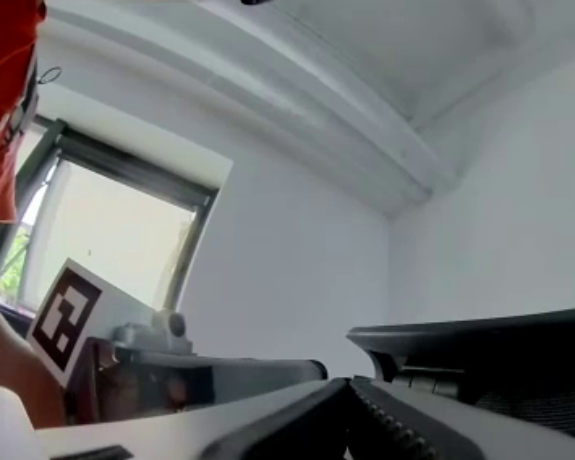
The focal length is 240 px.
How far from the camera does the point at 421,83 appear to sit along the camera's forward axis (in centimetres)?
192.0

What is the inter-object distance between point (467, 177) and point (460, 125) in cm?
50.4

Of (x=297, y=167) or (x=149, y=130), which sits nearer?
(x=149, y=130)

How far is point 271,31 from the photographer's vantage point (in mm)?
811

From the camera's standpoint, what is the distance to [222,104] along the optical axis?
1.172m

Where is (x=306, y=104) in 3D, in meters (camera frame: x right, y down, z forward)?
(0.070, -0.585, 1.091)

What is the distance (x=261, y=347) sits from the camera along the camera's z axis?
0.915 m

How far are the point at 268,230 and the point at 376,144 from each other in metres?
0.710

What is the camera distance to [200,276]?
917 mm

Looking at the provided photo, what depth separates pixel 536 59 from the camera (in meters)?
0.933

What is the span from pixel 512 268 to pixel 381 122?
919 mm

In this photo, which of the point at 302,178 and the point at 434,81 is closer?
the point at 302,178

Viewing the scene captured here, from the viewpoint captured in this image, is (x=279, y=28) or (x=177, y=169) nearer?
(x=279, y=28)

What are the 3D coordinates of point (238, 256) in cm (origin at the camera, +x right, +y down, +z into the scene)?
(-19.9, 10.7, 101.6)

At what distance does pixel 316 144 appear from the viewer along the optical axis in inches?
49.71

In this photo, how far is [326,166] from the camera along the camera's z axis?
136.9 cm

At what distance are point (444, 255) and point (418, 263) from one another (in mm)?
173
